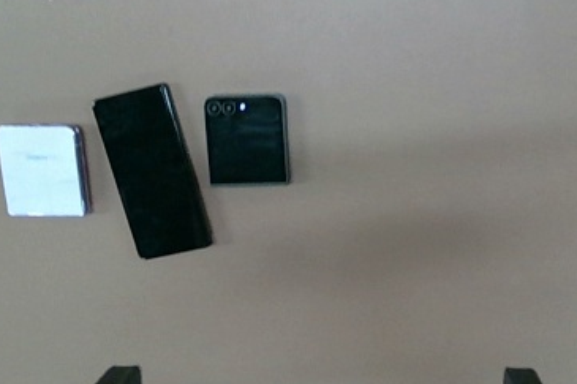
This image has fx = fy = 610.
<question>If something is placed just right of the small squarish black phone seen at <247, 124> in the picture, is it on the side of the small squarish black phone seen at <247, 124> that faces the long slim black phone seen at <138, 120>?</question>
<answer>no</answer>
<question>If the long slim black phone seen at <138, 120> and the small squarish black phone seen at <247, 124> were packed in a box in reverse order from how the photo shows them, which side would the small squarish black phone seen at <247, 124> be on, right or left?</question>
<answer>left</answer>
